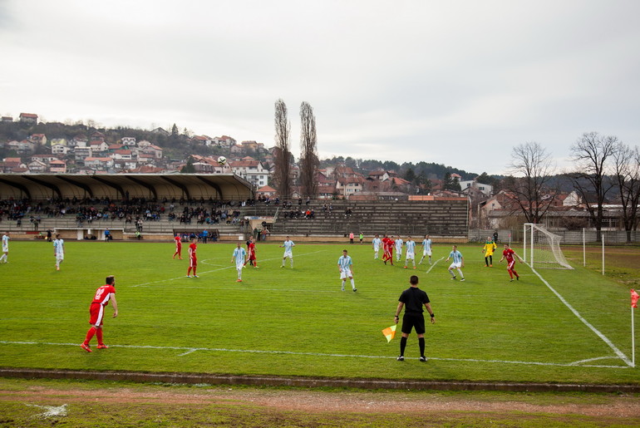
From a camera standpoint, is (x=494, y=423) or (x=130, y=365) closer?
(x=494, y=423)

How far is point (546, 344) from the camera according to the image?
1248cm

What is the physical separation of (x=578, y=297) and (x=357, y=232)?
42907 mm

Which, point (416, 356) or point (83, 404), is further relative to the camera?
point (416, 356)

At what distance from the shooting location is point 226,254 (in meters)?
40.2

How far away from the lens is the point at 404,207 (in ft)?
218

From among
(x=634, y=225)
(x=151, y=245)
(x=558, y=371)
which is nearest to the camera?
(x=558, y=371)

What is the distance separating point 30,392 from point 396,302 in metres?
12.4

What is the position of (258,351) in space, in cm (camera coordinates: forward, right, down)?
(1175, -145, 323)

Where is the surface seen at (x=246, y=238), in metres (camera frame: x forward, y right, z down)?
(60.81, -8.91, 3.02)

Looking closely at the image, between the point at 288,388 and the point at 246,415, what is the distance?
166cm

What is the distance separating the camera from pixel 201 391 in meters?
9.66

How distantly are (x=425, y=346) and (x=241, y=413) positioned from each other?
18.6ft

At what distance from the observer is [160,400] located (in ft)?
29.3

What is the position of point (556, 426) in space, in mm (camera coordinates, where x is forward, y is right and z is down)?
(7730, 3639, 3275)

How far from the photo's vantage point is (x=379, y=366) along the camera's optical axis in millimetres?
10766

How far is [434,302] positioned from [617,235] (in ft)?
176

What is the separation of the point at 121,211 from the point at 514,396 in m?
67.2

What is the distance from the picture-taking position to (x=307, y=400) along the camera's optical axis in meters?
9.11

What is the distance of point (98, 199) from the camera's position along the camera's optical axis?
73.2 m

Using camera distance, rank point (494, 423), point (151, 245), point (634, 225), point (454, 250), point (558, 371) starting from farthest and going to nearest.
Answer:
point (634, 225), point (151, 245), point (454, 250), point (558, 371), point (494, 423)

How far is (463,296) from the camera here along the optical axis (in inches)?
787

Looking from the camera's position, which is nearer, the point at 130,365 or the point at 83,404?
the point at 83,404
